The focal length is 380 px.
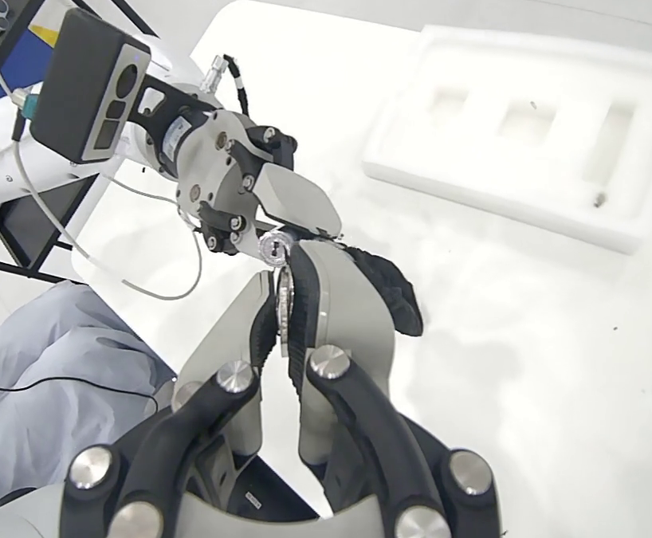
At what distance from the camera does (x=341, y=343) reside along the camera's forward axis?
0.10 m

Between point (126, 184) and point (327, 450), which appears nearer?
point (327, 450)

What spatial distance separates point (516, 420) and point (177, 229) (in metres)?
0.53

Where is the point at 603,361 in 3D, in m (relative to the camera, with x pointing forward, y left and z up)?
(0.378, -0.271, -0.090)

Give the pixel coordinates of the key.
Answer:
(280, 284)

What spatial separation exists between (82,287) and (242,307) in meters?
0.84

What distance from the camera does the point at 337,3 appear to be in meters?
1.35

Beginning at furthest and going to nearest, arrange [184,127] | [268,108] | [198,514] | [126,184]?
[126,184], [268,108], [184,127], [198,514]

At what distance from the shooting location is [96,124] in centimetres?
17.7

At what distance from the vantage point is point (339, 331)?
9.5 cm

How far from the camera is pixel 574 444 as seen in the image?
36.8 cm

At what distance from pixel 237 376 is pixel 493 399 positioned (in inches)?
15.38

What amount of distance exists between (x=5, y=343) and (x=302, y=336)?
943 mm

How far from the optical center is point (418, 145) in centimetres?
46.4

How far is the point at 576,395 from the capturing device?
378 millimetres

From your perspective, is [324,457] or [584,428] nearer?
[324,457]

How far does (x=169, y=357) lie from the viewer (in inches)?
21.62

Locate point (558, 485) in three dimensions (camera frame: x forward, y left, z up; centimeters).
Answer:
(36.3, -22.1, -20.6)
